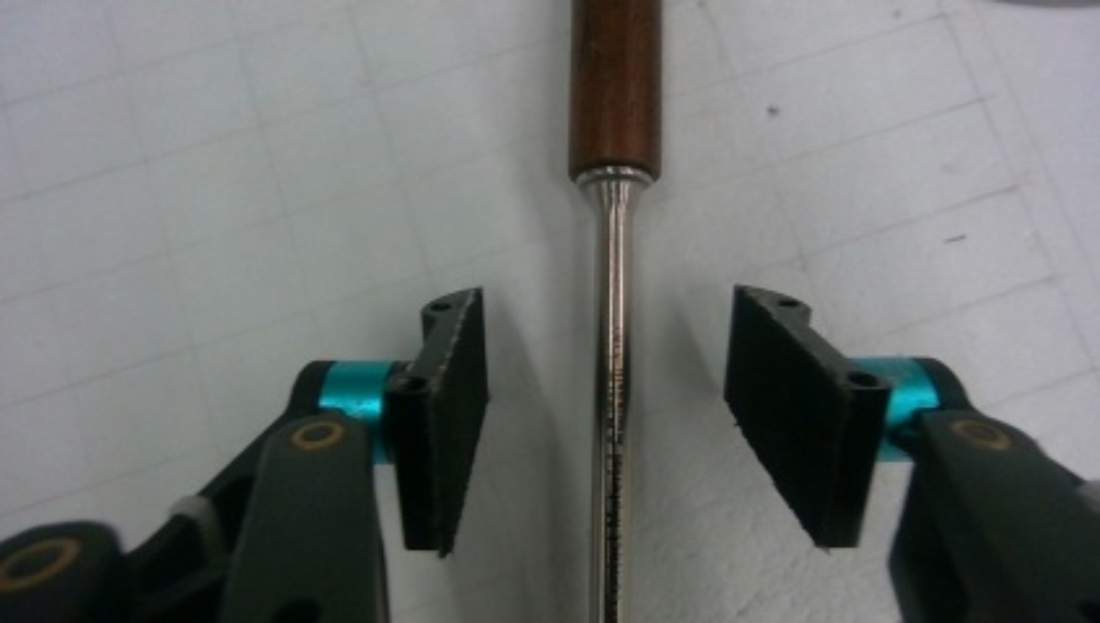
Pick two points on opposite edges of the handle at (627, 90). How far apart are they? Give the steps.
True size ≈ 1.6 cm
Opposite edges: (572, 90), (660, 90)
Size in the image = 660 - 572 = 88 px
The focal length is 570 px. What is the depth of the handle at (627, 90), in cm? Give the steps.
Distance from the camera = focal length · true size / size in the image = 570 · 1.6 / 88 = 10.4 cm
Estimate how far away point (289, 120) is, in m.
0.11
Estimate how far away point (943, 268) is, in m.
0.11
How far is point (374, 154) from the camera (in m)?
0.11
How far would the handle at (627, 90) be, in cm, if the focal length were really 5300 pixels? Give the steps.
Distance from the camera = focal length · true size / size in the image = 5300 · 1.6 / 88 = 96.4 cm
